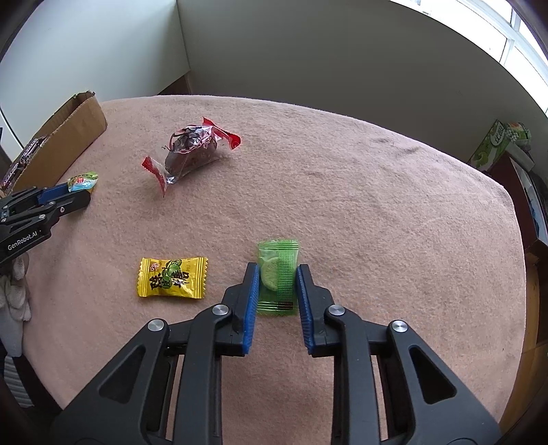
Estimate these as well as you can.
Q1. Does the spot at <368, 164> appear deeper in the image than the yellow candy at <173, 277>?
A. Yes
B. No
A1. A

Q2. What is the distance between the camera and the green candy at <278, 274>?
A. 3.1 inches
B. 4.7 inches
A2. B

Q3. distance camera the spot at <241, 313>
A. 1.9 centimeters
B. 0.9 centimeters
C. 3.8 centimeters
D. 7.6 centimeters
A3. D

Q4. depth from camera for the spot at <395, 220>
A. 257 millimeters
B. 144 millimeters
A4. B

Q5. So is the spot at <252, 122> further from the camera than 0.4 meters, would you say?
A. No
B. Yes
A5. A

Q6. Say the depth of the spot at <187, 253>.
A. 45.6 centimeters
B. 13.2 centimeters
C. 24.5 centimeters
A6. B

